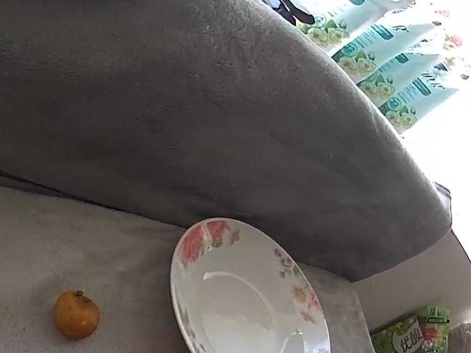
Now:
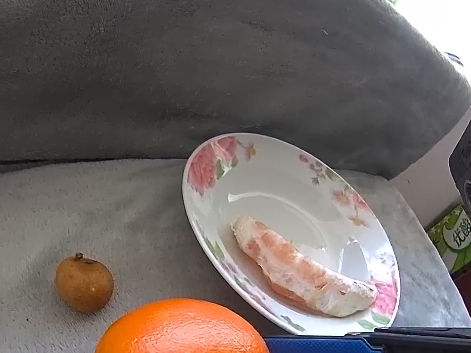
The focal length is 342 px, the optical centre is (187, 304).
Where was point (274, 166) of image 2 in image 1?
[251, 254]
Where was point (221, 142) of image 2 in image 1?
[213, 224]
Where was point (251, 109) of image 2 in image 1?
[248, 202]
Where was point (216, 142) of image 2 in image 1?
[210, 223]
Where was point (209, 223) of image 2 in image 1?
[184, 292]
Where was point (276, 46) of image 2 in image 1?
[286, 158]
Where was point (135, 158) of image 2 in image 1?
[140, 215]
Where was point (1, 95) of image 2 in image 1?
[53, 132]
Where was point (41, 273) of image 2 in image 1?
[43, 295]
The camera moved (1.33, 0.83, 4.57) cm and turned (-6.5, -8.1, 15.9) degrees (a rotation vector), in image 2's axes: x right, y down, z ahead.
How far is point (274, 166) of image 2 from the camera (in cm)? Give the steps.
Match in image 1: (251, 254)
Lens distortion: too large to triangulate
Depth ~ 25.7 cm
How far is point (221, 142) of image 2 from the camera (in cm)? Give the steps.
Match in image 1: (213, 224)
Lens distortion: too large to triangulate
Depth ~ 22.9 cm
